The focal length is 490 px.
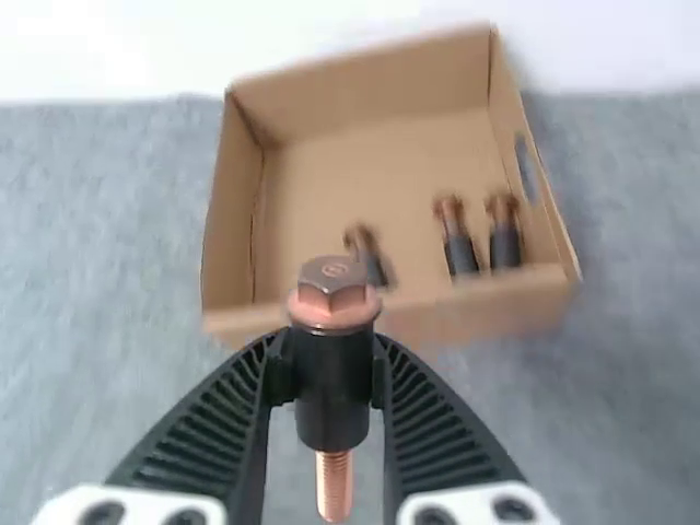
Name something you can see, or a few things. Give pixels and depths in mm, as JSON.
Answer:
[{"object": "copper bolt", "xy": [334, 299], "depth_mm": 112}, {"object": "cardboard box", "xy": [235, 207], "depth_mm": 334}, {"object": "black sleeve", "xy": [331, 388], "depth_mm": 119}]

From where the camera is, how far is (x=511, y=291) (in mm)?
239

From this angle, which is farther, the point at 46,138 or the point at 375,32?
the point at 46,138

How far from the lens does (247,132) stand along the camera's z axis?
375mm

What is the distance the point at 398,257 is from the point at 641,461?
174 millimetres

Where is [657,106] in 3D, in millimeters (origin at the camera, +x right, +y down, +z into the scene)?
(212, -111, 352)

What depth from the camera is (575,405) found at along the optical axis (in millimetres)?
264

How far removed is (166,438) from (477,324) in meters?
0.210

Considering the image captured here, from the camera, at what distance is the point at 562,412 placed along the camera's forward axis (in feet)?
0.864

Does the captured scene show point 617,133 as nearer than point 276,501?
No

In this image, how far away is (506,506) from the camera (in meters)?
0.077

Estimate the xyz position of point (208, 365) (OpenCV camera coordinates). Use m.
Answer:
(-0.098, 0.066, 0.318)

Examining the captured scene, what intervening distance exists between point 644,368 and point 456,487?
231mm

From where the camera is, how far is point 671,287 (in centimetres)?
28.5

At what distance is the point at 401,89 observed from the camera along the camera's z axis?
36.4cm

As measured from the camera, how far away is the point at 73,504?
0.236ft

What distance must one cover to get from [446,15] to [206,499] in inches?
13.95

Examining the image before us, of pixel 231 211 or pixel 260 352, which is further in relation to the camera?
pixel 231 211
